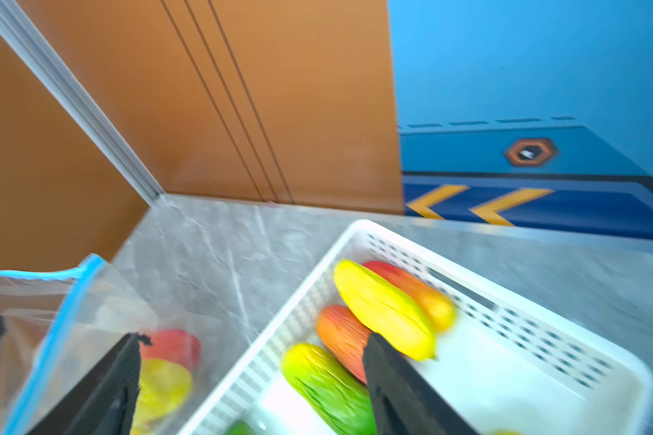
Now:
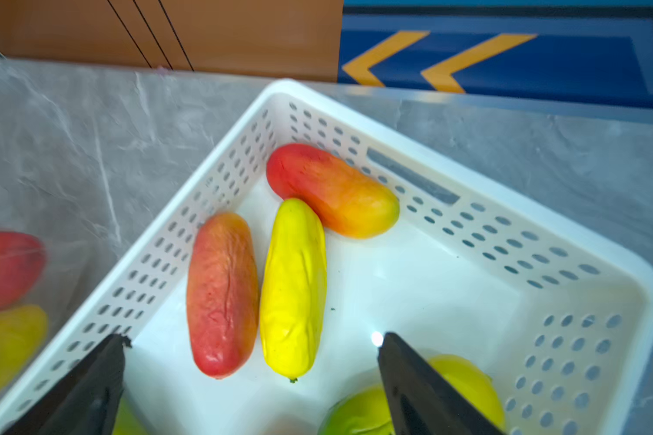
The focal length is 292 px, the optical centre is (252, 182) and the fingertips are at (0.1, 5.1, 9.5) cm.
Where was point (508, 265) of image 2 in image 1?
[555, 364]
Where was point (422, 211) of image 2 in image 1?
[477, 316]
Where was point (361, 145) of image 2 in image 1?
[422, 265]
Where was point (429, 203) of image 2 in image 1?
[480, 310]
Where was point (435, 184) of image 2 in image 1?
[480, 295]
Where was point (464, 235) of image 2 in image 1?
[513, 336]
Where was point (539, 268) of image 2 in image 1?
[575, 366]
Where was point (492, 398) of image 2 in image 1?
out of view
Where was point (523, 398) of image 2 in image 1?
out of view
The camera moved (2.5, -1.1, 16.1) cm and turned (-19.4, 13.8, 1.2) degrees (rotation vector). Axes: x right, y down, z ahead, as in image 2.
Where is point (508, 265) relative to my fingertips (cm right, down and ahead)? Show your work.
Same point in image 1: (555, 364)
Lens distortion: small
With the camera's turn undone = (555, 364) rotated by (19.4, -13.8, -1.2) degrees = (415, 225)
Parallax in x = 415 - 508 = -93 px
Pixels from centre = 415 - 252 = 163 px
Depth = (focal length * move right - pixels from centre * move ahead) / parallax = (292 * 2.5 - 163 * 16.1) / (-93) = (730 - 2624.3) / (-93) = -1894.3 / (-93) = 20.4 cm
Right of the camera: about 18.0 cm
Down from the camera: about 5.4 cm
Offset = (right, down, depth) - fingertips = (18.0, 5.4, 20.4) - (0.1, 5.1, 9.5) = (17.9, 0.3, 10.9) cm
Between the fingers? no
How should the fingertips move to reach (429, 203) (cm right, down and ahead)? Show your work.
Same point in image 1: (480, 310)
Lens distortion: small
With the camera's turn undone = (480, 310) rotated by (19.4, -13.8, -1.2) degrees = (373, 191)
Parallax in x = 373 - 429 = -56 px
Pixels from centre = 373 - 252 = 121 px
Depth = (focal length * move right - pixels from centre * move ahead) / parallax = (292 * 2.5 - 121 * 16.1) / (-56) = (730 - 1948.1) / (-56) = -1218.1 / (-56) = 21.8 cm
Right of the camera = (x - centre x) * depth / focal length = (429 - 252) * 21.8 / 292 = 13.2 cm
Down from the camera = (y - centre y) * depth / focal length = (203 - 182) * 21.8 / 292 = 1.6 cm
Offset = (right, down, depth) - fingertips = (13.2, 1.6, 21.8) - (0.1, 5.1, 9.5) = (13.1, -3.5, 12.3) cm
Between the fingers? no
